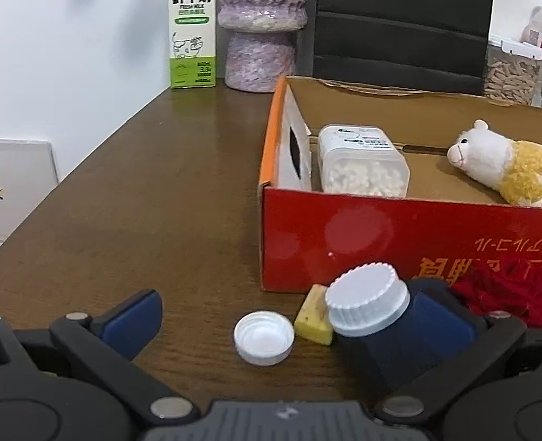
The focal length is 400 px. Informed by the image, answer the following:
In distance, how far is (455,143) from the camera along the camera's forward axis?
35.9 centimetres

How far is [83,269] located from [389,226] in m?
0.196

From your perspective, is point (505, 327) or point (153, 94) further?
point (153, 94)

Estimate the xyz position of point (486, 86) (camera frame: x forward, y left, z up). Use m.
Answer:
(0.518, -0.329, 0.202)

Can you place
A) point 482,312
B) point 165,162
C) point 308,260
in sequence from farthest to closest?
point 165,162, point 308,260, point 482,312

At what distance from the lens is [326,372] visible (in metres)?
0.189

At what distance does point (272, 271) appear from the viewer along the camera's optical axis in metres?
0.224

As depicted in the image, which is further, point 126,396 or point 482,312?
point 482,312

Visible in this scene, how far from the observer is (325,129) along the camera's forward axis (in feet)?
1.120

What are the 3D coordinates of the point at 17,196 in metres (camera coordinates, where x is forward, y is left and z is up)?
(0.885, 0.664, 0.052)

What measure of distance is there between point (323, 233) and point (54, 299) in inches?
6.71

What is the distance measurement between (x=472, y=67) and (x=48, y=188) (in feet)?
3.037

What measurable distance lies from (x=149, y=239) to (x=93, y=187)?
4.09 inches

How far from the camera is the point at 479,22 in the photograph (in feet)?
1.495

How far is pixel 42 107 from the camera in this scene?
2.456 feet

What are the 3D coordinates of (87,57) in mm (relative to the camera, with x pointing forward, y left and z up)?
(678, 368, 315)

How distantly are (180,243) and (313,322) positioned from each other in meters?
0.119

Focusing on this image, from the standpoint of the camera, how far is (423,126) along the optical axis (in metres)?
0.393

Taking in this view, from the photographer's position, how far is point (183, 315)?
21.8cm

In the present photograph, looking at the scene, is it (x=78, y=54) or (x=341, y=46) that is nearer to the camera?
(x=341, y=46)

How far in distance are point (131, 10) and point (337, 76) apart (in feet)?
1.321

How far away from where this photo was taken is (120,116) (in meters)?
0.742

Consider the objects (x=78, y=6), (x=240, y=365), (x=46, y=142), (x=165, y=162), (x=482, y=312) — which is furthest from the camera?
(x=46, y=142)
